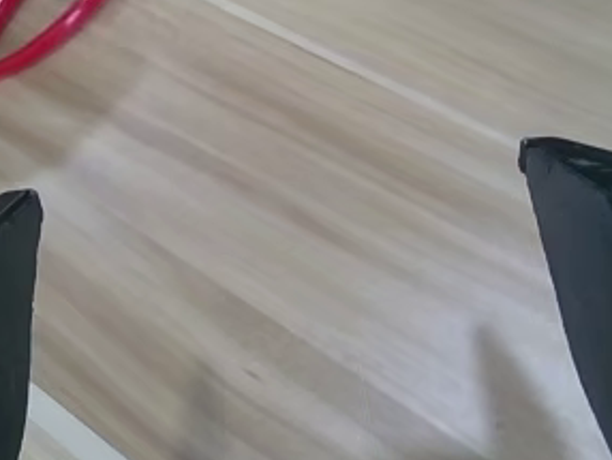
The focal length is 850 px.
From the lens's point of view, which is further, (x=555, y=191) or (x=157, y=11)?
(x=157, y=11)

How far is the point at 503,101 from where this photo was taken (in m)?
0.270

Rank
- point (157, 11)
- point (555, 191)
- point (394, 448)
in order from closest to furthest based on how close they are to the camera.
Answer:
point (555, 191) → point (394, 448) → point (157, 11)

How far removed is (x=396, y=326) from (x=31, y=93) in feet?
0.495

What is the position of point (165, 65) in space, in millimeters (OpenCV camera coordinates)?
(-49, -57, 288)

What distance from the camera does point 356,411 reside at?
0.241 meters

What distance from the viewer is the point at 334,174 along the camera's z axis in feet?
0.875

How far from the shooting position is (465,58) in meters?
0.276

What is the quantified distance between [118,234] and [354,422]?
93mm

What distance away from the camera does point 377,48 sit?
28.1 cm

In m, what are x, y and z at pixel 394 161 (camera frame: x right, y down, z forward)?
(0.027, -0.021, 0.266)

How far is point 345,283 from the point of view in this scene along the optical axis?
25.4cm

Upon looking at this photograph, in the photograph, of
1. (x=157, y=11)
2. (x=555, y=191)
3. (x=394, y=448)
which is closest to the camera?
(x=555, y=191)

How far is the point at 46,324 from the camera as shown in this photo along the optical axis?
0.258 m

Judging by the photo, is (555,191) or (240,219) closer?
(555,191)

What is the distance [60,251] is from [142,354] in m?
0.045

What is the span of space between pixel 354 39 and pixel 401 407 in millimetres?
121

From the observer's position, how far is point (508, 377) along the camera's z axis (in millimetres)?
241

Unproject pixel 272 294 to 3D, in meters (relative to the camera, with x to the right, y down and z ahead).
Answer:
(-0.010, 0.019, 0.255)

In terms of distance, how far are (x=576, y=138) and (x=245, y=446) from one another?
0.440 ft

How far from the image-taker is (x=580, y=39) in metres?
0.274

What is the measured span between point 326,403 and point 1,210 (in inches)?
5.98
